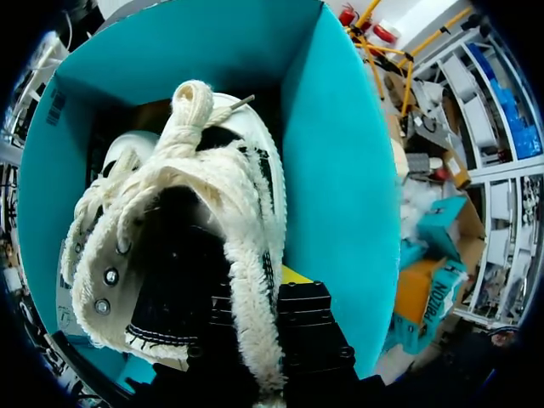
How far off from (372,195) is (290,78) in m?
0.157

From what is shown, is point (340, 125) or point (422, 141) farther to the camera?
point (422, 141)

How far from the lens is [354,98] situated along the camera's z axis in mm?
83

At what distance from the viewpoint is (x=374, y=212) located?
7.9cm

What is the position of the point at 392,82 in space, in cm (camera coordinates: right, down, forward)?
(111.6, -112.5, 112.2)

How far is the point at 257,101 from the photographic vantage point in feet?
0.663

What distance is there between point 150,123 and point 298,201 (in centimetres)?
21.6

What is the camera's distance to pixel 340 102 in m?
0.095

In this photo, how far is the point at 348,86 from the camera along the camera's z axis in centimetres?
8.4

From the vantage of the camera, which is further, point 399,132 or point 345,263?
point 399,132

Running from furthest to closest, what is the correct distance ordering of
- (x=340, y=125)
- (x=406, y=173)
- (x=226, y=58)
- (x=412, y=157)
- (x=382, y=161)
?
1. (x=412, y=157)
2. (x=406, y=173)
3. (x=226, y=58)
4. (x=340, y=125)
5. (x=382, y=161)

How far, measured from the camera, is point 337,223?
4.29 inches

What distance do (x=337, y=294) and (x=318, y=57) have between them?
0.179 m

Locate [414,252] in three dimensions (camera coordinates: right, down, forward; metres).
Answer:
(0.950, 0.342, 0.899)

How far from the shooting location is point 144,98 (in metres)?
0.168

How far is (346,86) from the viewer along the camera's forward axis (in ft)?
0.281

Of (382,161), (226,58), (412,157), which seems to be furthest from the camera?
(412,157)

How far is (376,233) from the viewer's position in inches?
3.08

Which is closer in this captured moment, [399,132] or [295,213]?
[295,213]

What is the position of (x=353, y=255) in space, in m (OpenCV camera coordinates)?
(0.047, 0.031, 0.094)

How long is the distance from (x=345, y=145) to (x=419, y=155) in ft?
4.540

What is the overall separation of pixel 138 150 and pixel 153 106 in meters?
0.108

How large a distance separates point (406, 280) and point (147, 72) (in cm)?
134.7
